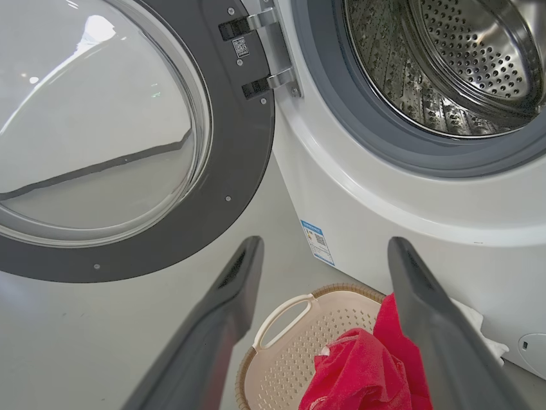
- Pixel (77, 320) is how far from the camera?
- 82.8 cm.
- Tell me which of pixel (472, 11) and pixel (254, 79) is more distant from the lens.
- Pixel (472, 11).
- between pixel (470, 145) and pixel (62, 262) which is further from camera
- Pixel (62, 262).
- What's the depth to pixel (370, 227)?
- 44.0 cm.
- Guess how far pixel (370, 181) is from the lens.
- 40.7 cm.
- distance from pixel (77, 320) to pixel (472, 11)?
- 106.0 cm.
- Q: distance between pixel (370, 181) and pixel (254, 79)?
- 19.7 cm.
